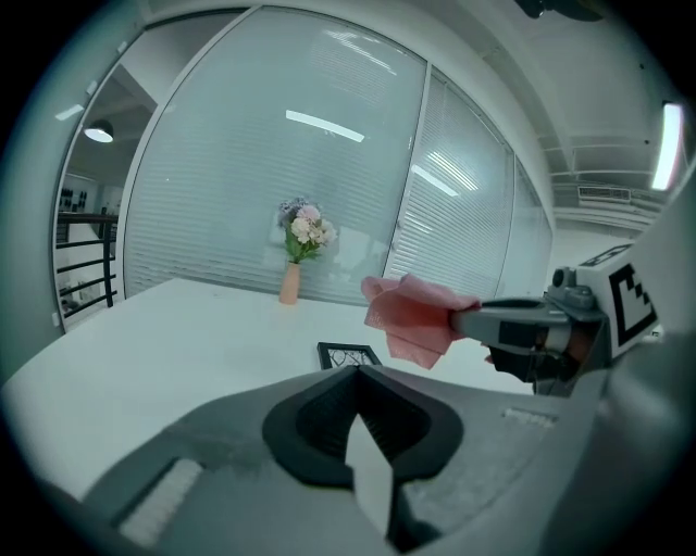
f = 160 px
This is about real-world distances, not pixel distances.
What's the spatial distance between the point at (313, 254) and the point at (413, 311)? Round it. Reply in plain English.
My estimate is 41 cm.
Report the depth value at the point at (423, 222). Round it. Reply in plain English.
68 cm.
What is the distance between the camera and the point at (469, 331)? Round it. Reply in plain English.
13 cm, roughly.
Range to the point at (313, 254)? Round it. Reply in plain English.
Roughly 50 cm from the viewpoint.
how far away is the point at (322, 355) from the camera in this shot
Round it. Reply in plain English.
The depth is 27 cm.
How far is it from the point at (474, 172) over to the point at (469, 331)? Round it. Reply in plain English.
I get 110 cm.
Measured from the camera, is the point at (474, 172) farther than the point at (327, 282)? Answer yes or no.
yes
